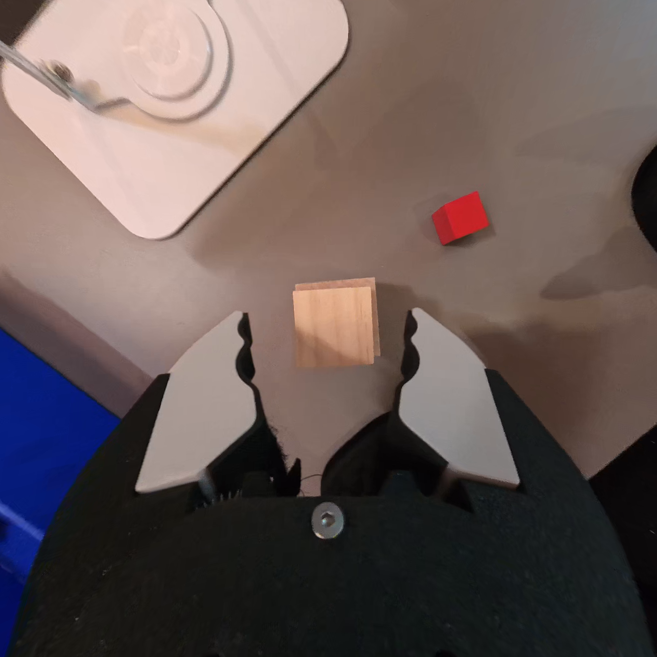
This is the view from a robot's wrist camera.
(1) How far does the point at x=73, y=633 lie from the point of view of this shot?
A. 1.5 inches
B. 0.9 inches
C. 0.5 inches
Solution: A
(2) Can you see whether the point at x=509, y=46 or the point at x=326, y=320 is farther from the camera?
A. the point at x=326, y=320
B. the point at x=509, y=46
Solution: B
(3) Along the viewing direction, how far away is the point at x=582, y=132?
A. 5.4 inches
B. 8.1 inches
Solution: B
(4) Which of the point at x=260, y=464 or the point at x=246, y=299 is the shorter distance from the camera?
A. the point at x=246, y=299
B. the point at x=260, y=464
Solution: B
